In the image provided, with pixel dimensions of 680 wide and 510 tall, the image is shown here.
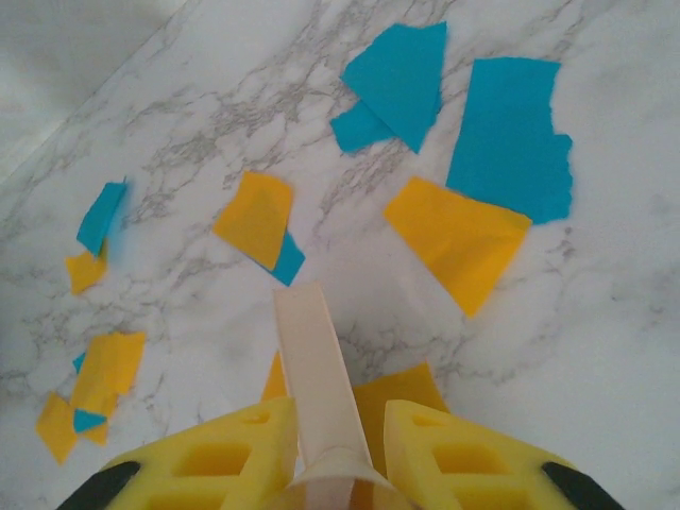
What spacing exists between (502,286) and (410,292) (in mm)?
46

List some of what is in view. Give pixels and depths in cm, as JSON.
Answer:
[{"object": "paper scraps", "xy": [459, 239], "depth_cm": 21.7}]

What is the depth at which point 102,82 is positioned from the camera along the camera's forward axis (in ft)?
1.36

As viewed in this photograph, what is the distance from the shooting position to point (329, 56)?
0.28 m

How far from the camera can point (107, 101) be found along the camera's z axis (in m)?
0.41

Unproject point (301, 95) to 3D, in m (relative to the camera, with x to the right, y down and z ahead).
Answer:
(-0.027, -0.113, 0.289)

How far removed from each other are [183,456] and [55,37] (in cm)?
43.4

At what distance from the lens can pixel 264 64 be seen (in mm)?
313

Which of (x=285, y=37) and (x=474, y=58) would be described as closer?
(x=474, y=58)

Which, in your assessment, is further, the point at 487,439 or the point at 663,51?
the point at 663,51

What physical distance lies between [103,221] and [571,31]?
36.9cm

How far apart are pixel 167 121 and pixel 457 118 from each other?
0.25 m

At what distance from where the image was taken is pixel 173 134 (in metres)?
0.35

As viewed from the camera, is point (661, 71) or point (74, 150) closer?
point (661, 71)

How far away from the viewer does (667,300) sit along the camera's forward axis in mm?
172

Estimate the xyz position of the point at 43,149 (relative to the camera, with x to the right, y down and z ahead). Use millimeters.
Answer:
(-322, -119, 449)

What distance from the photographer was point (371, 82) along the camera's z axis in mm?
260

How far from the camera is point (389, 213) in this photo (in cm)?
23.8
